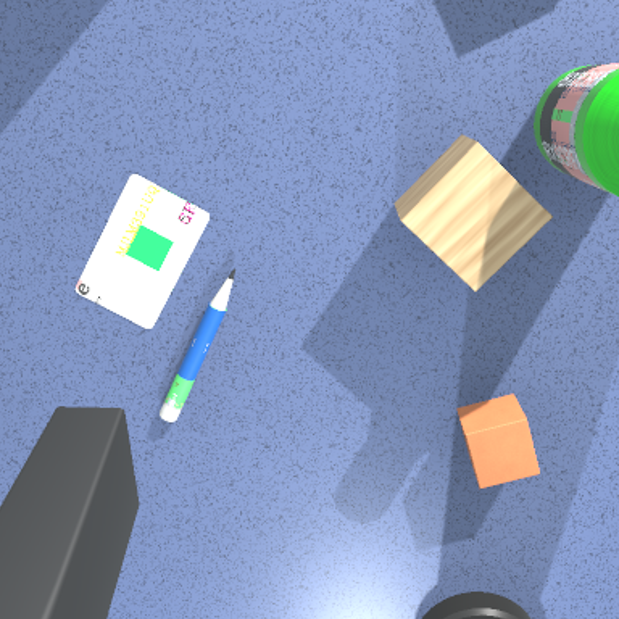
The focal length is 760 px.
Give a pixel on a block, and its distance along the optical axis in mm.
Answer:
(471, 211), 399 mm

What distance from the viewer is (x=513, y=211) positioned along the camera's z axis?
1.306 ft

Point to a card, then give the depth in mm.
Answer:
(142, 252), 474 mm

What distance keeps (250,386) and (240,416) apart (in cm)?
2.3

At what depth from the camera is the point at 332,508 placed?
52.1cm

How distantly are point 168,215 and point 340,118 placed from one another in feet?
0.398

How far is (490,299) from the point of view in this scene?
473 millimetres

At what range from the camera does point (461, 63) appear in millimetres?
431

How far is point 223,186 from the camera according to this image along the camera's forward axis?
1.510ft

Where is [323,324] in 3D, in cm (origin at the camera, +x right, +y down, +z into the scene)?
(0.9, 1.0, 48.3)

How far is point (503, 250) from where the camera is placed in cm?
40.4

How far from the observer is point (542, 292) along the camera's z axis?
470 mm

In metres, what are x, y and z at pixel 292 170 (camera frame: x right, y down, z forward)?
(-0.010, -0.085, 0.455)

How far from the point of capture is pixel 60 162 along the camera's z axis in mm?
461

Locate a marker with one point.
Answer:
(197, 352)
